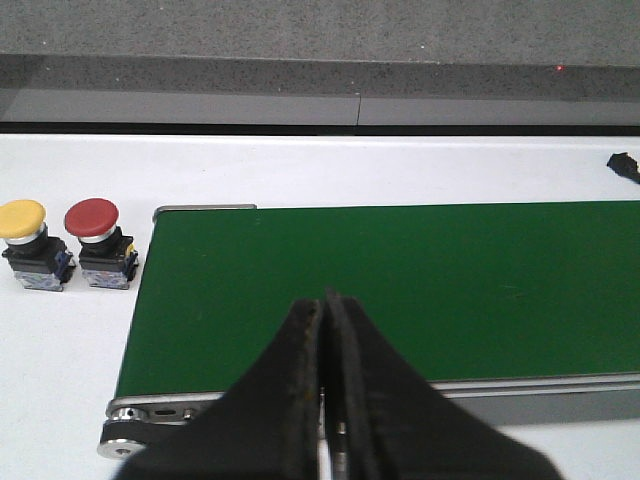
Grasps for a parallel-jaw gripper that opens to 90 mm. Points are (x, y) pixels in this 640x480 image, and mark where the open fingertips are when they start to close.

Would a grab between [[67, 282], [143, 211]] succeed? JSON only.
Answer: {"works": true}

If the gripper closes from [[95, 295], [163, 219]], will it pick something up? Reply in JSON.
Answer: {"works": false, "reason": "slips"}

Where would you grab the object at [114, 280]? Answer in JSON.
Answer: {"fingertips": [[62, 257], [139, 228]]}

